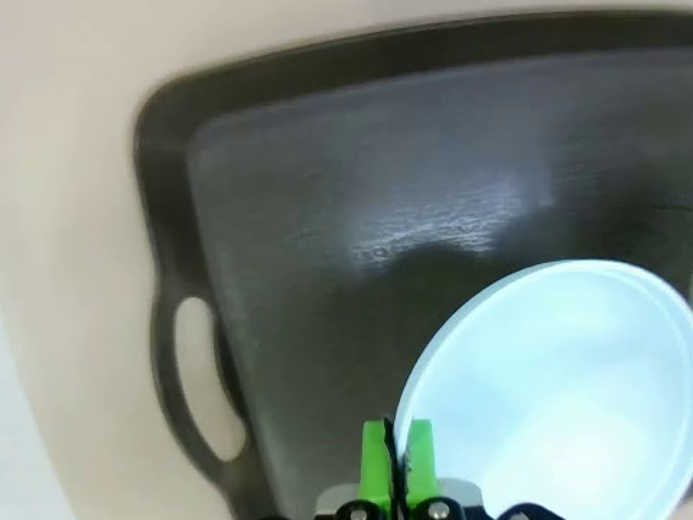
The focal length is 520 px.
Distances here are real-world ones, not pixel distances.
The straight-line distance between pixel x=114, y=429 and pixel x=539, y=75 is 29 centimeters.
The distance from the camera to pixel x=331, y=253 is 24 centimeters.
The z-distance from the camera to pixel x=133, y=431 is 25 centimeters.
Seen from the camera, pixel x=605, y=142 lies at a depth of 26 centimeters.
Pixel x=28, y=306 lies at roughly 23 centimeters from the camera.
From the lens, pixel x=225, y=88 is about 24 centimeters away.
